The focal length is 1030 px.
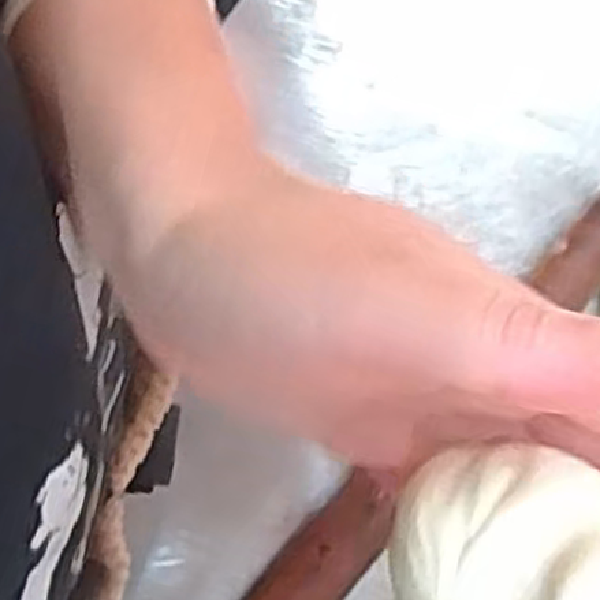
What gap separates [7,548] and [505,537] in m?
0.106

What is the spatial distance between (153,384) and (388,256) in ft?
0.635

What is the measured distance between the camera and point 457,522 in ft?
0.704

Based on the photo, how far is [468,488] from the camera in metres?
0.215

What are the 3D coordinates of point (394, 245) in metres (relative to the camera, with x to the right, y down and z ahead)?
(0.018, -0.011, 0.201)

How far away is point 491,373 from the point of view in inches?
7.43

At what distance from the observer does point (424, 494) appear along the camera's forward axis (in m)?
0.219

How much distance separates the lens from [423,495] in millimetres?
219

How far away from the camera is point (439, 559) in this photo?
21.5cm

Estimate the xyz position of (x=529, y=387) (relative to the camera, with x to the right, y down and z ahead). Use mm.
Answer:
(40, 15, 188)

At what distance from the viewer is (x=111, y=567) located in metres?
0.372

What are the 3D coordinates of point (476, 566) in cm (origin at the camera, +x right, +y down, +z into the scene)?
(3.4, 5.1, 21.1)

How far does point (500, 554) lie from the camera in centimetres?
20.9

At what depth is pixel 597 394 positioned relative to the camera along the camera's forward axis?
7.31 inches

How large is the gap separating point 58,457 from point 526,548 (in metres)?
0.107
